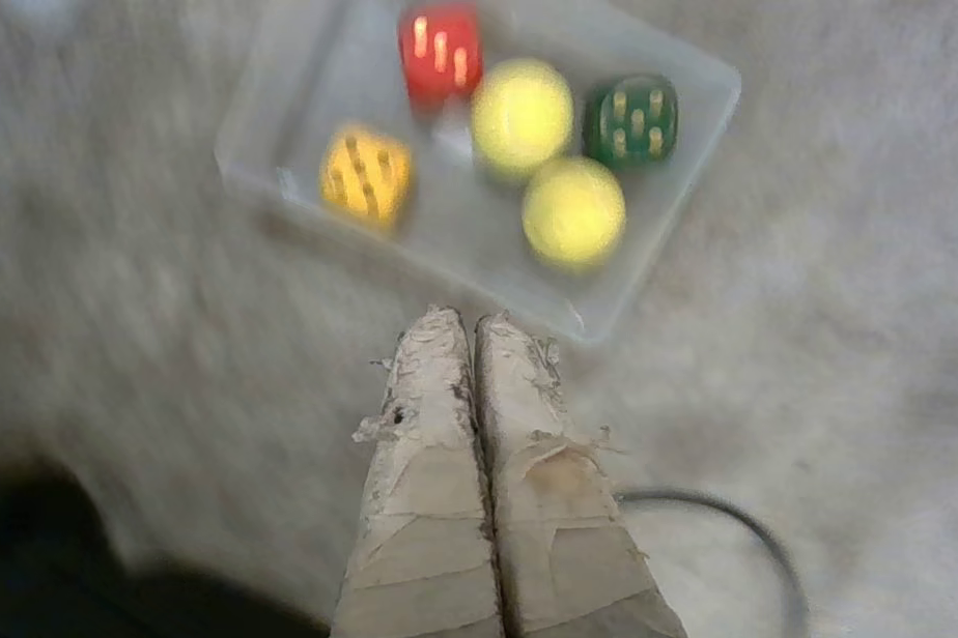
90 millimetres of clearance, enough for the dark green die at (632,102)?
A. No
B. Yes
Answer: B. Yes
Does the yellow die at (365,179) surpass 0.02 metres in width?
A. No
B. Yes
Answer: B. Yes
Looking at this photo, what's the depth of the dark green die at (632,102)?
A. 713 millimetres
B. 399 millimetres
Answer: B. 399 millimetres
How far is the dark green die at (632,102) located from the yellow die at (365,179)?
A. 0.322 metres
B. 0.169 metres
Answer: B. 0.169 metres
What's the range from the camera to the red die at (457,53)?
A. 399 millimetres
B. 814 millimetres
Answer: A. 399 millimetres
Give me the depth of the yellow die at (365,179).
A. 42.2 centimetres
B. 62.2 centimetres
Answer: A. 42.2 centimetres
